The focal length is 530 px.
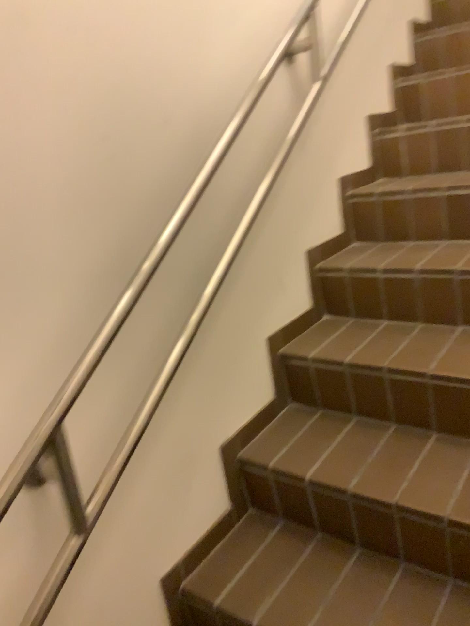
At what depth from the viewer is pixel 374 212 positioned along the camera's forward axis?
182 centimetres

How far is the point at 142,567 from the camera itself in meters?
1.15

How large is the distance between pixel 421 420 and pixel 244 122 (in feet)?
2.90

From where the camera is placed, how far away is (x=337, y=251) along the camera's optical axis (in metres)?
1.77

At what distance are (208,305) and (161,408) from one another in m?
0.25

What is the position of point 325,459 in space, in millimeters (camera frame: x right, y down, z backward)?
(225, 377, -1290)

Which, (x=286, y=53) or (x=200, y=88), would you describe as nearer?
(x=200, y=88)

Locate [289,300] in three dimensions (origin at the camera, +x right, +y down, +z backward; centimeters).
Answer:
(16, -2, -157)

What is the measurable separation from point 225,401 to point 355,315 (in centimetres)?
54

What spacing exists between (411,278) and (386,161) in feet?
2.12

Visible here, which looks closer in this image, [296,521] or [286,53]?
[296,521]

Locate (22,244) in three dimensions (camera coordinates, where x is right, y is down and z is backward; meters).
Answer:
(-0.35, -0.10, -0.87)

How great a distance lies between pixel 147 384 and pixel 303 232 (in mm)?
752

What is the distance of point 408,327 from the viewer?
1.51 meters

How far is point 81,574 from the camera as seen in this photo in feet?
3.31

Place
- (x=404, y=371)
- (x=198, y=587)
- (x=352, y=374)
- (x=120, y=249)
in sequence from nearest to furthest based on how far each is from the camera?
(x=120, y=249) → (x=198, y=587) → (x=404, y=371) → (x=352, y=374)

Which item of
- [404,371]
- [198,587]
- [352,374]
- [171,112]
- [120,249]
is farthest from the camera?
[352,374]

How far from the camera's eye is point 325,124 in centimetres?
169

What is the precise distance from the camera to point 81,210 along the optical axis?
0.96 metres

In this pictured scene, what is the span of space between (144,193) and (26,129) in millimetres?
272

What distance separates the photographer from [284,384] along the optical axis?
5.10 feet

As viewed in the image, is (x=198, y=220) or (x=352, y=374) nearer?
(x=198, y=220)

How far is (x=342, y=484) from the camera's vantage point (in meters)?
1.20
